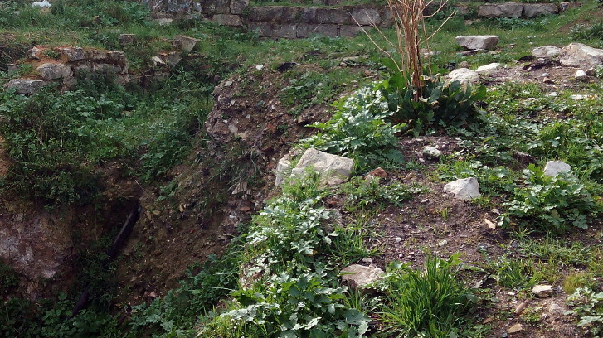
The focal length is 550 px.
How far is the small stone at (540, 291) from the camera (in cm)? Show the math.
Endpoints: (531, 291), (553, 291)
Real span ≈ 10.9 cm
Span in the image = 553 − 531 = 22 px
Distance = focal length × real span ÷ span in the image = 550 × 10.9 ÷ 22 = 272.5 cm
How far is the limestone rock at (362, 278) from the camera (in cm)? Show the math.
Endpoints: (340, 275), (384, 275)
Real span ≈ 23.9 cm
Span in the image = 384 − 340 = 44 px
Distance = focal length × real span ÷ span in the image = 550 × 23.9 ÷ 44 = 298.8 cm
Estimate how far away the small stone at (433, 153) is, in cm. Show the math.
Endpoints: (422, 150), (441, 155)
Real span ≈ 14.8 cm
Span in the image = √((441 − 422)² + (155 − 150)²) = 20 px
Distance = focal length × real span ÷ span in the image = 550 × 14.8 ÷ 20 = 407.0 cm
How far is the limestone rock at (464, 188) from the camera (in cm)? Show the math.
Endpoints: (443, 191), (479, 186)
Real span ≈ 23.2 cm
Span in the image = √((479 − 443)² + (191 − 186)²) = 36 px
Distance = focal length × real span ÷ span in the image = 550 × 23.2 ÷ 36 = 354.4 cm
